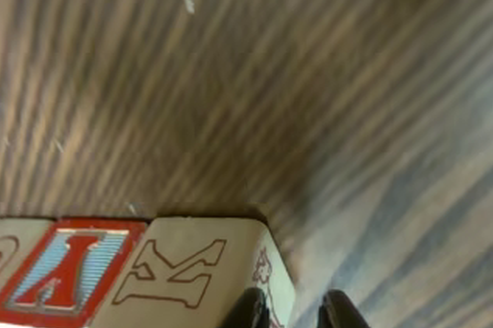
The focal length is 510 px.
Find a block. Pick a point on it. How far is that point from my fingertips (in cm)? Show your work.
Where the fingertips would meet: pixel (288, 316), depth: about 9.5 cm
Block: pixel (202, 258), depth: about 10.6 cm
Ahead = object depth - fingertip depth = 10.6 - 9.5 = 1.1 cm
Right of the fingertips: about -1.8 cm
Down from the fingertips: about -0.8 cm
Total distance = sqrt(ahead^2 + right^2 + down^2) = sqrt(1.1^2 + (-1.8)^2 + (-0.8)^2) = 2.3 cm
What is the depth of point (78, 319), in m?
0.102
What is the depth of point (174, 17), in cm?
8.4
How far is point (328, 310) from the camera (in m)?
0.083
